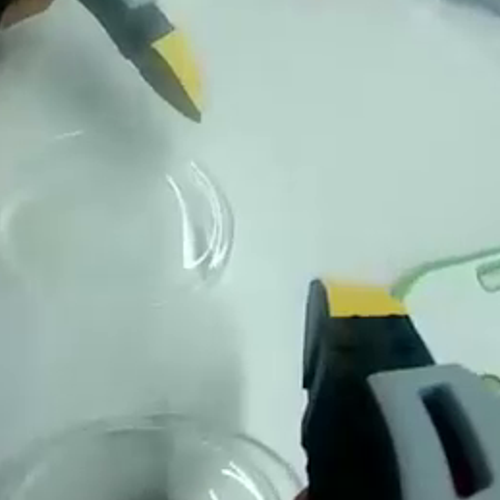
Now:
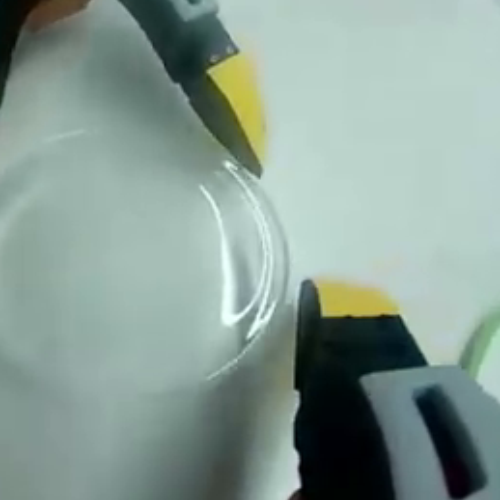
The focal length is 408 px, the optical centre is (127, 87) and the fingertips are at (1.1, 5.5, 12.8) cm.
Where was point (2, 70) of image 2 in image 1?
out of view
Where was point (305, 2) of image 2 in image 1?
[251, 23]
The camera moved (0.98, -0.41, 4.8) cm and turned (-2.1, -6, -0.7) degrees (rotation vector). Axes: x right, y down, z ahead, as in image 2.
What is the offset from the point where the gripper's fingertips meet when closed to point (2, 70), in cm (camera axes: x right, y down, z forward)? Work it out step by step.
Same point in image 1: out of view, so can't triangulate
Depth ≈ 16.6 cm
Right of the camera = (x - centre x) × depth / focal length = (2 - 127) × 16.6 / 408 = -5.1 cm
Down from the camera = (y - centre y) × depth / focal length = (70 - 87) × 16.6 / 408 = -0.7 cm
Offset = (right, down, depth) - fingertips = (-5.1, -0.7, 16.6) - (1.1, 5.5, 12.8) = (-6.2, -6.2, 3.8) cm
Between the fingers? no
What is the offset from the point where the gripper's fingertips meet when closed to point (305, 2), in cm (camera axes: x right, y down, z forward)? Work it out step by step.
Same point in image 1: (251, 23)
Lens distortion: too large to triangulate
Depth ≈ 31.6 cm
Right of the camera ≈ 15.1 cm
Down from the camera ≈ -7.1 cm
Offset = (right, down, depth) - fingertips = (15.1, -7.1, 31.6) - (1.1, 5.5, 12.8) = (14.0, -12.6, 18.8) cm
Between the fingers? no
